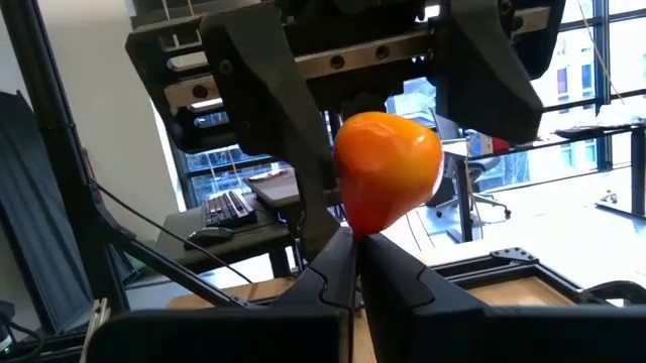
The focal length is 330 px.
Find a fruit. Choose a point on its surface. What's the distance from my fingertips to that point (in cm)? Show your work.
Where the fingertips would meet: at (361, 236), depth ≈ 10.9 cm
Fruit: at (387, 165), depth ≈ 8.0 cm
Forward = object depth − fingertip depth = 8.0 − 10.9 = -2.9 cm
Right of the fingertips ≈ 0.4 cm
Down from the fingertips ≈ -2.2 cm
Distance = √(forward² + right² + down²) = √((-2.9)² + 0.4² + (-2.2)²) = 3.7 cm
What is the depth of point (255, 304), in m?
0.62
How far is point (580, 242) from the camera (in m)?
2.44
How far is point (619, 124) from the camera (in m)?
2.28
